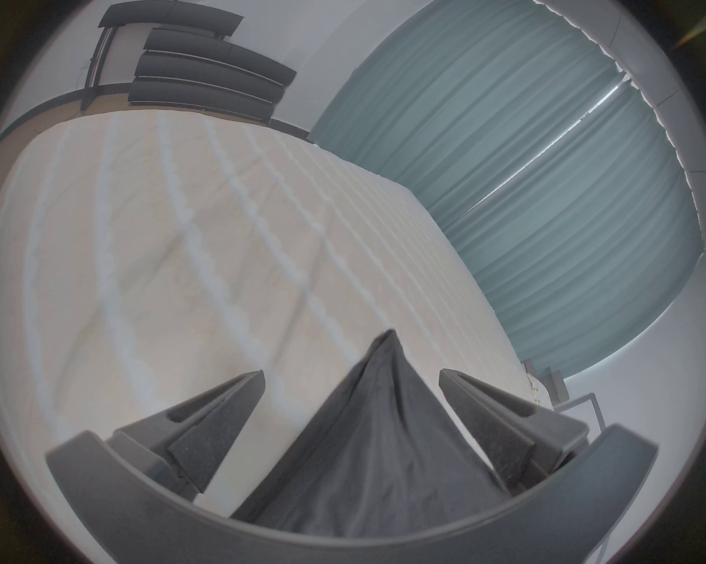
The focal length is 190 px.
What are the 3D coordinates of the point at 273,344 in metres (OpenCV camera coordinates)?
(-0.062, 0.050, 0.140)

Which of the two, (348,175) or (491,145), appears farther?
(491,145)

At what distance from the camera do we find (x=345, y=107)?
143.2 cm

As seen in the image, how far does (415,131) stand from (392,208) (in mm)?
1196

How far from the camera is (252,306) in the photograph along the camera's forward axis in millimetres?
144

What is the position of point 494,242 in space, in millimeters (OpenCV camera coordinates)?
(1001, -279, 1142)

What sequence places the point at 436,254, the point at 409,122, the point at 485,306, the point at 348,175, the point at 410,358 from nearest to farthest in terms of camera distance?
the point at 410,358 < the point at 348,175 < the point at 436,254 < the point at 485,306 < the point at 409,122

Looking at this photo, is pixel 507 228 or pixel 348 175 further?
pixel 507 228

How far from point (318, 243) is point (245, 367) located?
169 mm

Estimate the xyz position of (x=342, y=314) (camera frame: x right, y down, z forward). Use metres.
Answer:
(-0.011, 0.036, 0.204)

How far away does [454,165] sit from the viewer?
1.144 meters

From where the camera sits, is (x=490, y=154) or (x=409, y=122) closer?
(x=490, y=154)

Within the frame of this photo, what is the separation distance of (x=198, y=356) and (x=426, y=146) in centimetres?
168.7

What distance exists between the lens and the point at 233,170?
0.208 meters

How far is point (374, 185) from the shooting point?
596mm

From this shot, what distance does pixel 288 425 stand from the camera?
115 mm

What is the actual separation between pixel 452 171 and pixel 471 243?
0.547 metres

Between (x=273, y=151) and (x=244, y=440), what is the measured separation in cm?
41.2

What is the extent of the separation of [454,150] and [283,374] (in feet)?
5.318

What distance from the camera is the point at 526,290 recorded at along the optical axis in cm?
108.7

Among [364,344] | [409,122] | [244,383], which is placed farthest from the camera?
[409,122]

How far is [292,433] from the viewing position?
11.3 centimetres

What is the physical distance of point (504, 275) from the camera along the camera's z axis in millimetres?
1154
